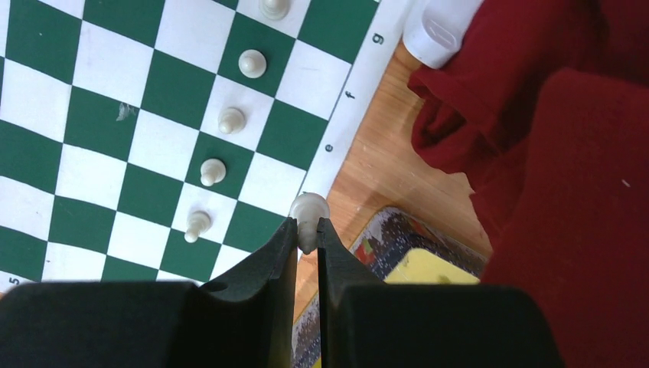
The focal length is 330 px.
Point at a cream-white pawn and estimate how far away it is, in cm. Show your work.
Pixel: (213, 168)
Opposite edges: (213, 159), (213, 184)
Size in the image = 184 - 159 = 25 px
Real size ≈ 1.6 cm
Distance = focal length · real size / size in the image = 330 · 1.6 / 25 = 21.1 cm
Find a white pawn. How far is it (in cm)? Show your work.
Pixel: (199, 221)
Opposite edges: (196, 240), (200, 211)
Size in the image = √((200 - 196)² + (240 - 211)²) = 29 px
Real size ≈ 2.0 cm
Distance = focal length · real size / size in the image = 330 · 2.0 / 29 = 22.8 cm
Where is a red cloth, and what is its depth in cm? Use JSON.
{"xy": [535, 124], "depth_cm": 11.5}
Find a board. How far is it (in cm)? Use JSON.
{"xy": [122, 77], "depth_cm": 19.2}
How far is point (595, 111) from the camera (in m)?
0.099
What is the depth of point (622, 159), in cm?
9.2
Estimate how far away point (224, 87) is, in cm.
20.0
